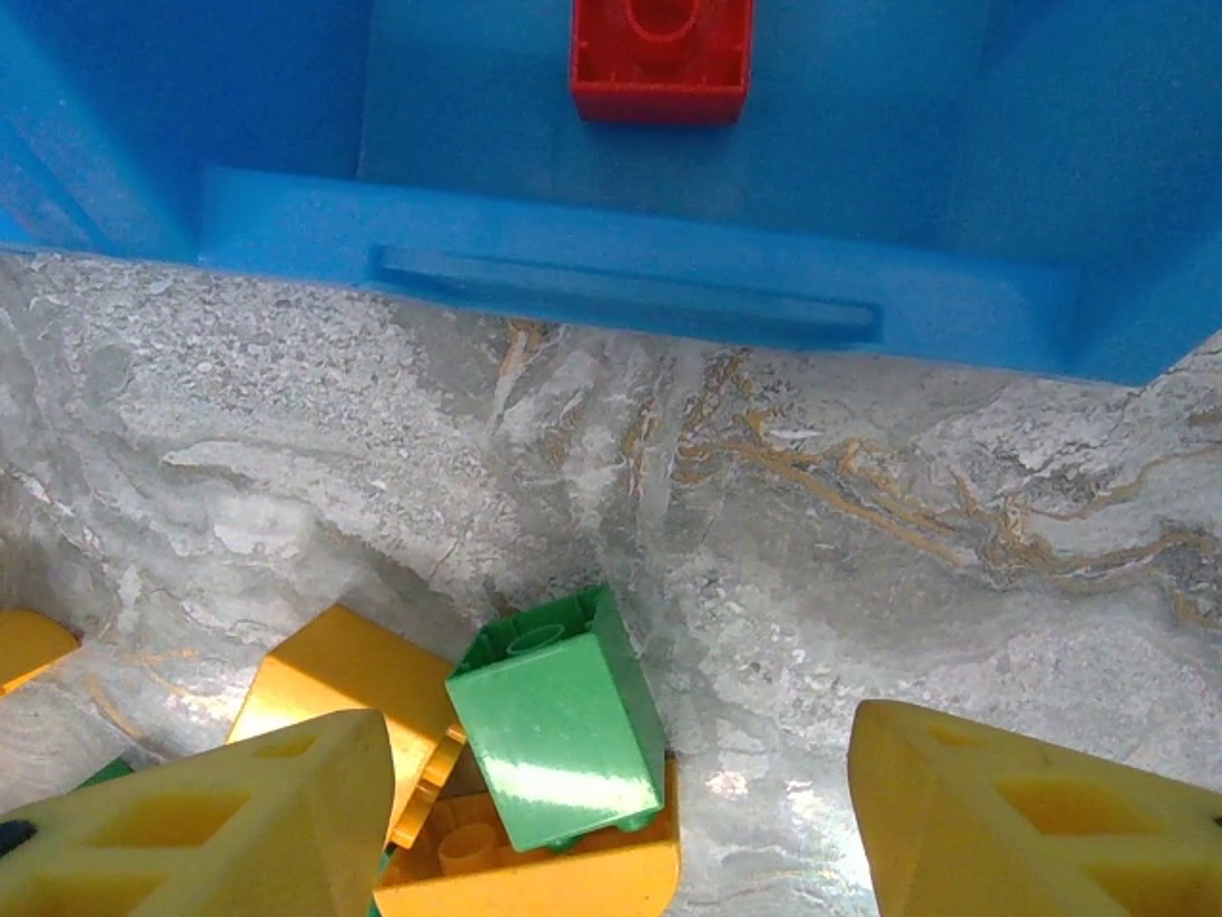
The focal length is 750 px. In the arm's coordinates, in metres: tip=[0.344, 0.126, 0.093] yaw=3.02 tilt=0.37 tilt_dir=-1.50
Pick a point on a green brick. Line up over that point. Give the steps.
Green brick: at (548, 692)
Where the gripper would land: (644, 587)
Error right in the image ≈ -0.017 m
Error up in the image ≈ -0.012 m
Image right, in the arm's axes = (cos(yaw), sin(yaw)) = (cos(3.02), sin(3.02)) = (-0.993, 0.121)
Image up, in the arm's axes = (-sin(yaw), cos(yaw)) = (-0.121, -0.993)
Move = error right × image right + error up × image up = -0.017 × (-0.993, 0.121) + (-0.012) × (-0.121, -0.993) = (0.018, 0.010) m
New position = tip + move = (0.344, 0.126) + (0.018, 0.010) = (0.362, 0.136) m
Distance to move = √(0.018² + 0.010²) = 0.021 m
Lined up before moving (within 0.02 m)? 0.021 ≥ 0.02, so no
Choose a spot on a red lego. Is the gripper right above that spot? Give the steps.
Red lego: at (655, 62)
Where the gripper would land: (644, 587)
Error right in the image ≈ 0.005 m
Error up in the image ≈ 0.104 m
Image right, in the arm's axes = (cos(yaw), sin(yaw)) = (cos(3.02), sin(3.02)) = (-0.993, 0.121)
Image up, in the arm's axes = (-sin(yaw), cos(yaw)) = (-0.121, -0.993)
Move = error right × image right + error up × image up = 0.005 × (-0.993, 0.121) + 0.104 × (-0.121, -0.993) = (-0.018, -0.103) m
New position = tip + move = (0.344, 0.126) + (-0.018, -0.103) = (0.326, 0.023) m
Distance to move = √((-0.018)² + (-0.103)²) = 0.105 m
Lined up (within 0.02 m)? 0.105 ≥ 0.02, so no
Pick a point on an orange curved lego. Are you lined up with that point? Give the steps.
Orange curved lego: at (35, 640)
Where the gripper would land: (644, 587)
Error right in the image ≈ -0.144 m
Error up in the image ≈ -0.011 m
Image right, in the arm's axes = (cos(yaw), sin(yaw)) = (cos(3.02), sin(3.02)) = (-0.993, 0.121)
Image up, in the arm's axes = (-sin(yaw), cos(yaw)) = (-0.121, -0.993)
Move = error right × image right + error up × image up = -0.144 × (-0.993, 0.121) + (-0.011) × (-0.121, -0.993) = (0.144, -0.007) m
New position = tip + move = (0.344, 0.126) + (0.144, -0.007) = (0.488, 0.119) m
Distance to move = √(0.144² + (-0.007)²) = 0.144 m
Lined up (within 0.02 m)? 0.144 ≥ 0.02, so no
